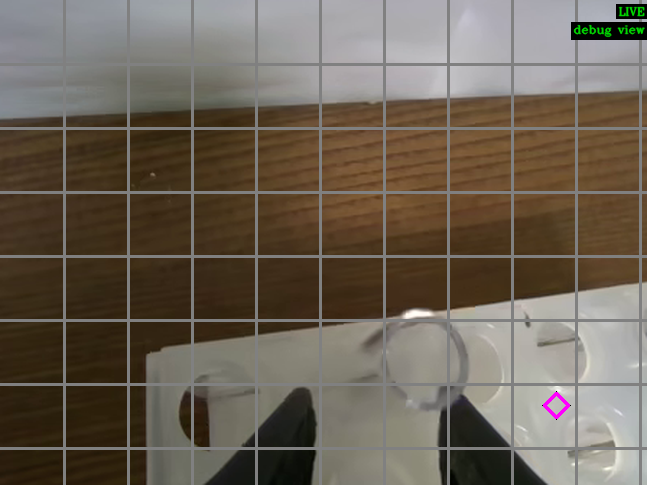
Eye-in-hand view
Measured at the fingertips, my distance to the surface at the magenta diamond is 4.6 cm.
